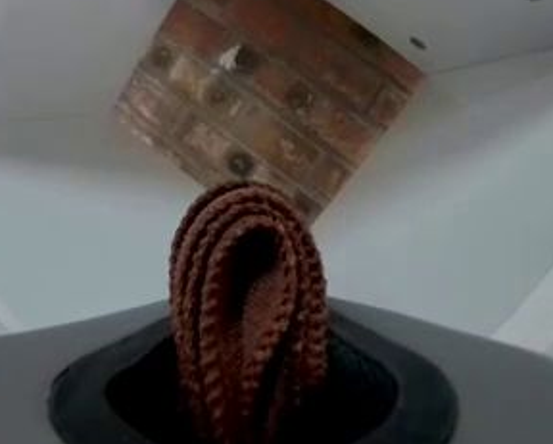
* **point-to-point distance the surface at (x=47, y=202)–the surface at (x=87, y=239) (inches):** 1.4
* **point-to-point distance the surface at (x=313, y=197)–the surface at (x=457, y=177) (inches):** 10.2
* **point-to-point distance the surface at (x=146, y=268)–the surface at (x=488, y=104) (inches):** 8.7
* **the surface at (x=87, y=239) observed depth (inches):** 6.2
* **distance camera to the surface at (x=457, y=177) (inches):** 5.2
* **estimated depth of the surface at (x=313, y=197) (inches):** 15.2
* **range to the surface at (x=488, y=104) (inches):** 5.1
* **farther one between the surface at (x=135, y=98) and the surface at (x=146, y=268):** surface at (x=135, y=98)
